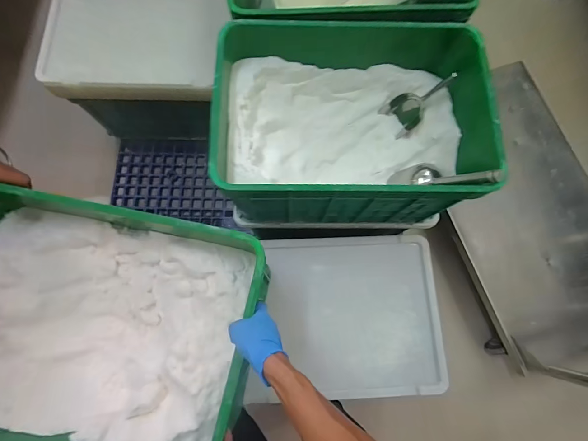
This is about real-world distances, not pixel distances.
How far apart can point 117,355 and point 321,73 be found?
2.864ft

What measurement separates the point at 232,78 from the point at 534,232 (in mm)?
1286

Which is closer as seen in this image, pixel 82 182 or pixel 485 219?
pixel 485 219

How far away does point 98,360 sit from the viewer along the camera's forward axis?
64.3cm

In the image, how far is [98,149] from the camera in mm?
1549

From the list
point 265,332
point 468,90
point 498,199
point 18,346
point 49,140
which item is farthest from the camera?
point 49,140

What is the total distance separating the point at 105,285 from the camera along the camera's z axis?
2.254 ft

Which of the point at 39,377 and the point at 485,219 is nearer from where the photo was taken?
the point at 39,377

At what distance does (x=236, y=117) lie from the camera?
0.727 metres

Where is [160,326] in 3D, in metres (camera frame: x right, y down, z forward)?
(-0.298, 0.234, 0.656)

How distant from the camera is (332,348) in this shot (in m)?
0.858

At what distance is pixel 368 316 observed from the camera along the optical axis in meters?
0.878

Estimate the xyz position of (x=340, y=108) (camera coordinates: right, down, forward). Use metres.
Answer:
(0.135, -0.327, 0.864)

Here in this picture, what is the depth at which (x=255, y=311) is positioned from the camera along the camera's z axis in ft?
1.623

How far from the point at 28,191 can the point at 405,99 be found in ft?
3.054

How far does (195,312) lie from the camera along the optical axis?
63.2cm

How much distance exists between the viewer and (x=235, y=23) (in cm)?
68.7

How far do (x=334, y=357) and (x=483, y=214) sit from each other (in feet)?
3.098

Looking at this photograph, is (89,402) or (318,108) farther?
(318,108)

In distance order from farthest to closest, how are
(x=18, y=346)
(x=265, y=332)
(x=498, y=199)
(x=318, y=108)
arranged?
(x=498, y=199) → (x=318, y=108) → (x=18, y=346) → (x=265, y=332)

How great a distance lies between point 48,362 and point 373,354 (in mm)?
774

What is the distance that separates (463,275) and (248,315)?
117.0cm

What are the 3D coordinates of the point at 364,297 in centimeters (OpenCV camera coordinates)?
(21.2, 23.4, 89.2)
